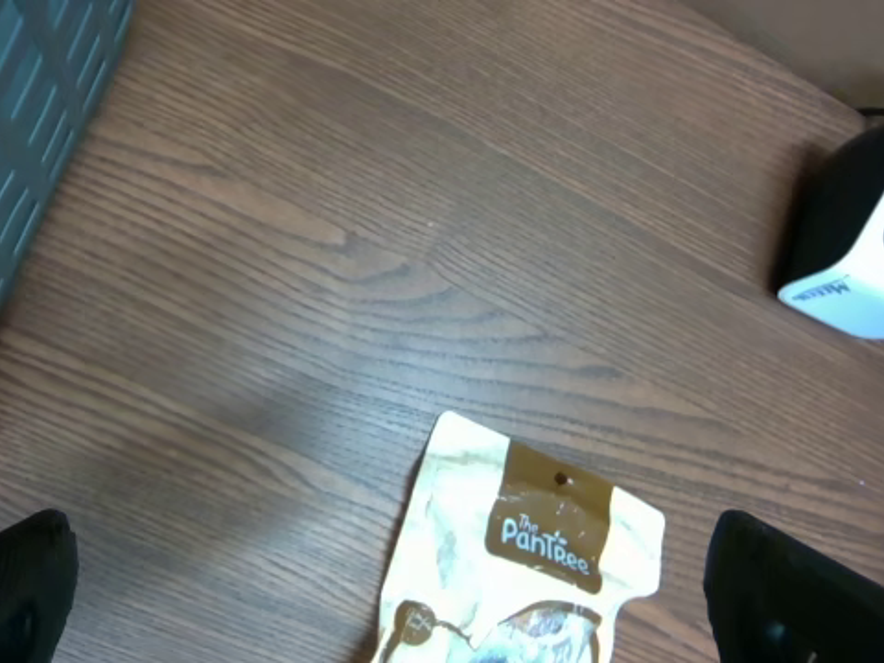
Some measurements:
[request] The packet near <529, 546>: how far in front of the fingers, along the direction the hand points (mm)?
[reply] Roughly 174 mm.
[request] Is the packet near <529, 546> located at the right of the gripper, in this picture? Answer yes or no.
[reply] yes
